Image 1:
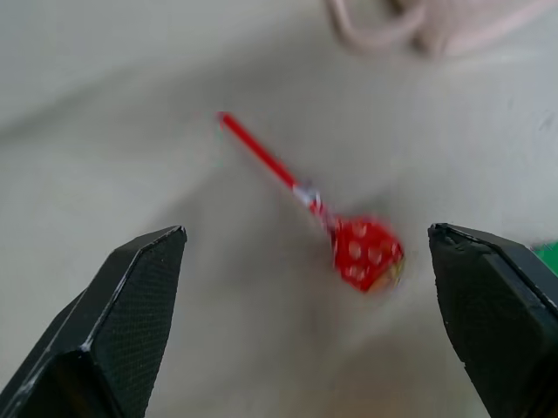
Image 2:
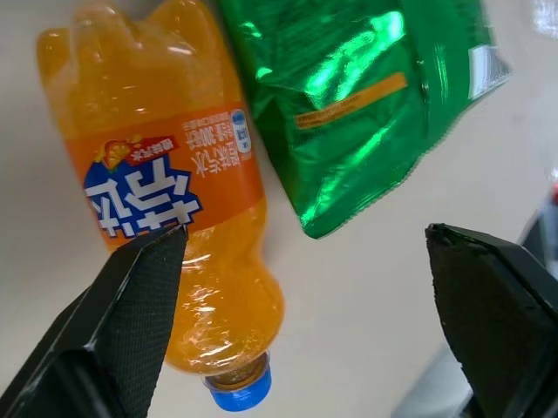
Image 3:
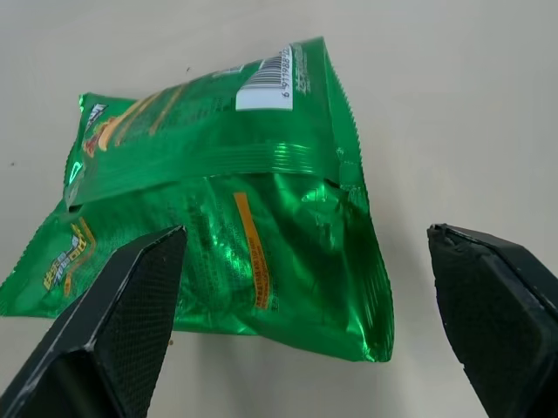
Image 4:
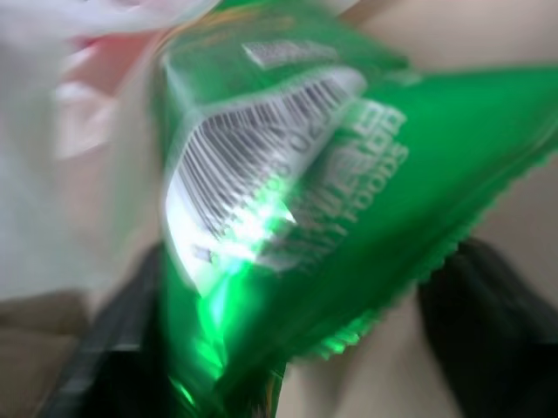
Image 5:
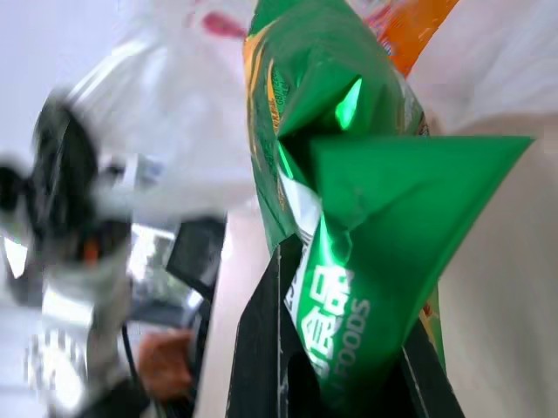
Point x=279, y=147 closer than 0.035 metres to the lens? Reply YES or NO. NO
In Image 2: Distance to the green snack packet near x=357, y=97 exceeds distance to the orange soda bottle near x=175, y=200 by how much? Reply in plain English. The green snack packet near x=357, y=97 is farther from the camera than the orange soda bottle near x=175, y=200 by 0.029 metres.
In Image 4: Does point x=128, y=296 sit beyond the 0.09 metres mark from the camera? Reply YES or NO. NO
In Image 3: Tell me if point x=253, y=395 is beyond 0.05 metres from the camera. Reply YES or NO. YES
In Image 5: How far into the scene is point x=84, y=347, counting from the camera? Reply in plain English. The camera sees point x=84, y=347 at a depth of 0.261 metres.
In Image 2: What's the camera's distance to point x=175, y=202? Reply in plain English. The distance between the lens and point x=175, y=202 is 0.105 metres.
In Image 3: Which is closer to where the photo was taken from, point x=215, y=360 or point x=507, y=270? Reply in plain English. Weighing point x=215, y=360 against point x=507, y=270 for camera distance, the nearer is point x=507, y=270.
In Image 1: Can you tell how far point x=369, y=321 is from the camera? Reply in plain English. Point x=369, y=321 lies at roughly 0.106 metres from the camera.
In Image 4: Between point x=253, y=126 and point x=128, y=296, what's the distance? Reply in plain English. The estimated distance from point x=128, y=296 to point x=253, y=126 is 0.038 metres.
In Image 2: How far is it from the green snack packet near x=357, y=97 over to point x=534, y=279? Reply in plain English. Taking depth into account, the green snack packet near x=357, y=97 and point x=534, y=279 are 0.092 metres apart.
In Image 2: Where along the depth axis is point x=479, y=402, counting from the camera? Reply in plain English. Along the camera's viewing axis, point x=479, y=402 is 0.075 metres out.
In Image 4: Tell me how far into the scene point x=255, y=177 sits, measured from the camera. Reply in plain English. Looking through the camera, point x=255, y=177 is about 0.056 metres away.
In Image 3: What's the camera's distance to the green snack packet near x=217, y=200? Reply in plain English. The green snack packet near x=217, y=200 is at a depth of 0.111 metres.
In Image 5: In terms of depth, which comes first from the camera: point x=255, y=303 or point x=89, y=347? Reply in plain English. Of point x=255, y=303 and point x=89, y=347, the shallower in depth is point x=255, y=303.
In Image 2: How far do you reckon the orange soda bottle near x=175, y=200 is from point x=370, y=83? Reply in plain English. The distance from the orange soda bottle near x=175, y=200 to point x=370, y=83 is 0.089 metres.
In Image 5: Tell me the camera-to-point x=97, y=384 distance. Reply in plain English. Relative to the camera, point x=97, y=384 sits at a depth of 0.268 metres.
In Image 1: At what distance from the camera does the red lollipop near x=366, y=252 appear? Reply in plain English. Seen from the camera, the red lollipop near x=366, y=252 lies at a depth of 0.108 metres.
